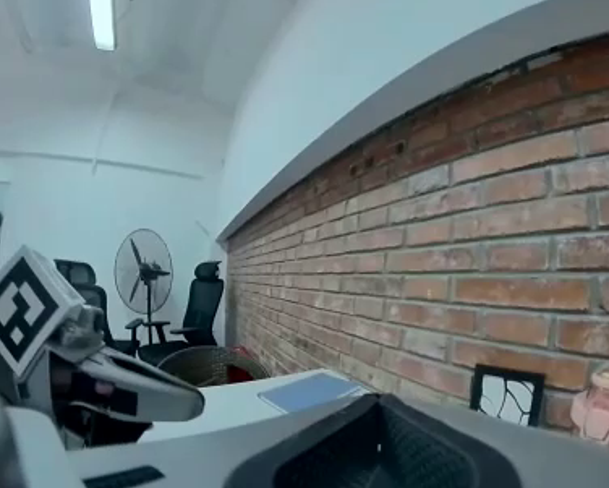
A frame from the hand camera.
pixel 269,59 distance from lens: 1.80 m
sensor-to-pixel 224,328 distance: 2.70 m
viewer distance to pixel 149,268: 2.30 m
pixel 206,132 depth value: 3.06 m
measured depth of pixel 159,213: 2.74 m
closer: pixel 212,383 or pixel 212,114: pixel 212,383
